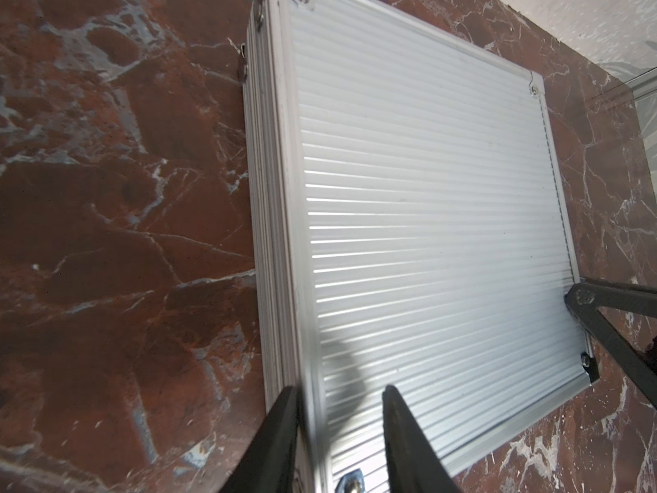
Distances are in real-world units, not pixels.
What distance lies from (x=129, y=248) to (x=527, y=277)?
0.209 meters

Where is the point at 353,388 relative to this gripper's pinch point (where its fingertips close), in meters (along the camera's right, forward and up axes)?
(0.005, 0.006, 0.001)

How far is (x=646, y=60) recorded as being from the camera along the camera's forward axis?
468mm

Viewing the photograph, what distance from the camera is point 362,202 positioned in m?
0.115

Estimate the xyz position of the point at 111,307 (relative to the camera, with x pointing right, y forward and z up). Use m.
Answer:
(-0.094, 0.124, -0.025)

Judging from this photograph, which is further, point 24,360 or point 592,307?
point 592,307

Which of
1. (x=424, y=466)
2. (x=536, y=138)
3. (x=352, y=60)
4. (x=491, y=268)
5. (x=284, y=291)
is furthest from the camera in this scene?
(x=536, y=138)

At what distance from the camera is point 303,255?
9.9cm

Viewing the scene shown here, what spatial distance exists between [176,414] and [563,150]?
46.0 cm

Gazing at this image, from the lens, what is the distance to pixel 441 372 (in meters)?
0.120

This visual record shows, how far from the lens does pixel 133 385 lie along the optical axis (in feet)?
0.405

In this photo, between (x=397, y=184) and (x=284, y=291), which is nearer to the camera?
(x=284, y=291)

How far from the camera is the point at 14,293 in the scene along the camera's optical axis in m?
0.112

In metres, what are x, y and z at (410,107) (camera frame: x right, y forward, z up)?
(0.041, 0.134, 0.064)

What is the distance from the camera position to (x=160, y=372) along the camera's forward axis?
0.128 meters

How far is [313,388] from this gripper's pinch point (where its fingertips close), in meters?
0.011

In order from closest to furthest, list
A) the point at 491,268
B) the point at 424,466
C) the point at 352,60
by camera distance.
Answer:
the point at 424,466 < the point at 352,60 < the point at 491,268

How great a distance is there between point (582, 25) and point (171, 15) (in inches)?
22.13

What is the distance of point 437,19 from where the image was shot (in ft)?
0.839

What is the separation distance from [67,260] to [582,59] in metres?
0.636

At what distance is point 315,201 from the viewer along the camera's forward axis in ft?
0.347

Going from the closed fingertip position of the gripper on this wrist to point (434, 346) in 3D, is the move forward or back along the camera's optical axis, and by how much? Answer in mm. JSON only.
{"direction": "forward", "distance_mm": 24}

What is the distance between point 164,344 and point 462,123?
0.184 metres

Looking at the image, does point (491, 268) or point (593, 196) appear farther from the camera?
point (593, 196)

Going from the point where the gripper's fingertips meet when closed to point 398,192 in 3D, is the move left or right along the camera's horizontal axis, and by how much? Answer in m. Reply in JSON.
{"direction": "right", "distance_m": 0.028}

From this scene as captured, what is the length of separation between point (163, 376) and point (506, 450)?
0.839 ft

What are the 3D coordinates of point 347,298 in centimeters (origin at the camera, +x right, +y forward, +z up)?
(0.7, 10.6, -1.9)
